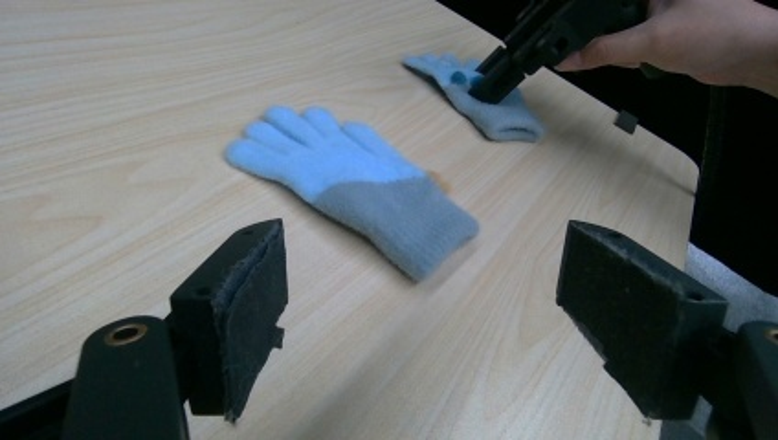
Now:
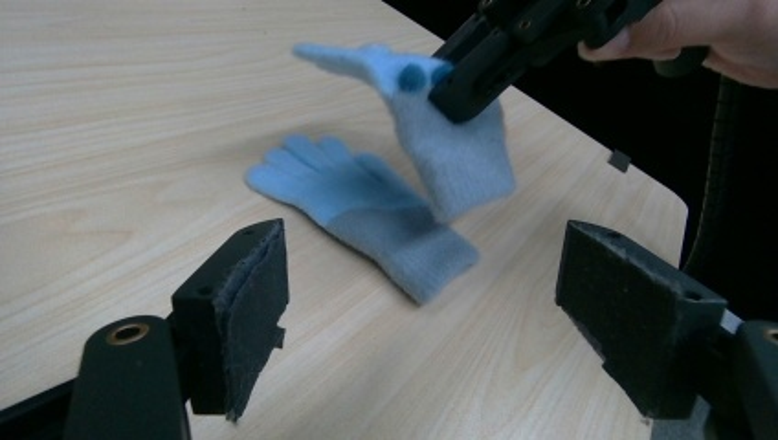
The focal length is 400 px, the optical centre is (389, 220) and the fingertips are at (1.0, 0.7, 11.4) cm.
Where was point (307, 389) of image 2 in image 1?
[296, 377]
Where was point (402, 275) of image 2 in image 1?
[396, 252]
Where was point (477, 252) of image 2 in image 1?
[477, 223]
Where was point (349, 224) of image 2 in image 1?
[338, 199]
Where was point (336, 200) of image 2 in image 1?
[324, 174]
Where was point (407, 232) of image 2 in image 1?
[401, 205]
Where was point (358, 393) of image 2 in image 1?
[352, 378]
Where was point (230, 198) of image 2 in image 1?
[209, 177]
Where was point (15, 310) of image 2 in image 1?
out of view
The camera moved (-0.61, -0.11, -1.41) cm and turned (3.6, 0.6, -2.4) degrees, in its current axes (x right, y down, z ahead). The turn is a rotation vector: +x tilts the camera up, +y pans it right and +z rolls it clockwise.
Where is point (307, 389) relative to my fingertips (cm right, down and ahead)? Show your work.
Match in image 1: (296, 377)
Lens distortion: small
With the camera's turn undone = (296, 377) rotated by (-3.6, -0.6, 2.4) degrees = (282, 403)
Disparity in x = 282 - 307 = -25 px
Pixels from centre = 282 - 389 = -107 px
Depth = (focal length * move right - pixels from centre * move ahead) / disparity = (400 * (-0.61) - (-107) * (-1.41)) / (-25) = (-244 - 150.87) / (-25) = -394.87 / (-25) = 15.8 cm
Right of the camera = (x - centre x) * depth / focal length = (307 - 389) * 15.8 / 400 = -3.2 cm
Down from the camera = (y - centre y) * depth / focal length = (389 - 220) * 15.8 / 400 = 6.7 cm
From the fingertips = (right, down, depth) - fingertips = (-3.2, 6.7, 15.8) - (1.0, 0.7, 11.4) = (-4.2, 6.0, 4.4) cm
Between the fingers? no
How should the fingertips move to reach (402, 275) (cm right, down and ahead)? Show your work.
Match in image 1: (396, 252)
Lens distortion: small
With the camera's turn undone = (396, 252) rotated by (-3.6, -0.6, 2.4) degrees = (390, 278)
Disparity in x = 390 - 402 = -12 px
Pixels from centre = 390 - 389 = 1 px
Depth = (focal length * move right - pixels from centre * move ahead) / disparity = (400 * (-0.61) - 1 * (-1.41)) / (-12) = (-244 - (-1.41)) / (-12) = -242.59 / (-12) = 20.2 cm
Right of the camera = (x - centre x) * depth / focal length = (402 - 389) * 20.2 / 400 = 0.7 cm
Down from the camera = (y - centre y) * depth / focal length = (275 - 220) * 20.2 / 400 = 2.8 cm
From the fingertips = (right, down, depth) - fingertips = (0.7, 2.8, 20.2) - (1.0, 0.7, 11.4) = (-0.3, 2.1, 8.8) cm
Between the fingers? no
